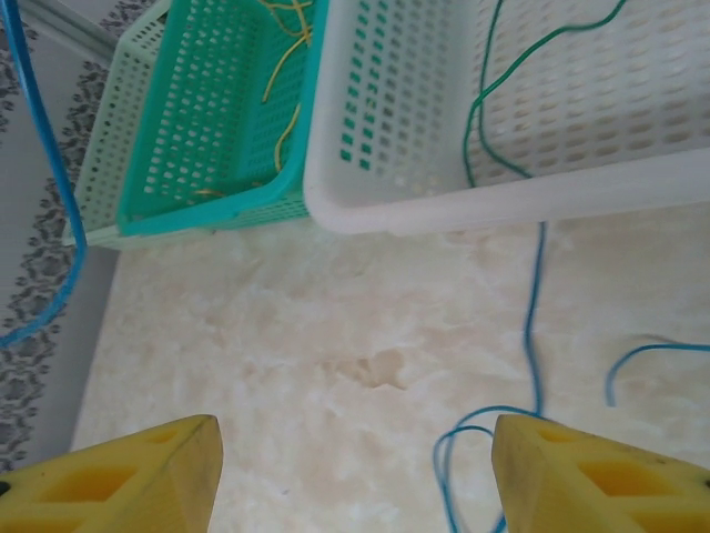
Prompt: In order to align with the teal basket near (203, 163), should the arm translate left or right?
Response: For the teal basket near (203, 163), it's left.

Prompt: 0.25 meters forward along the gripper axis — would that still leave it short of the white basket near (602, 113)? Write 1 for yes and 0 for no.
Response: 0

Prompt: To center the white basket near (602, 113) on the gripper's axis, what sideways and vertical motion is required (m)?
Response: It's 0.141 meters right and 0.046 meters up.

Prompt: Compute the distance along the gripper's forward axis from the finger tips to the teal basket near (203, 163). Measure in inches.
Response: It's 15.8 inches.

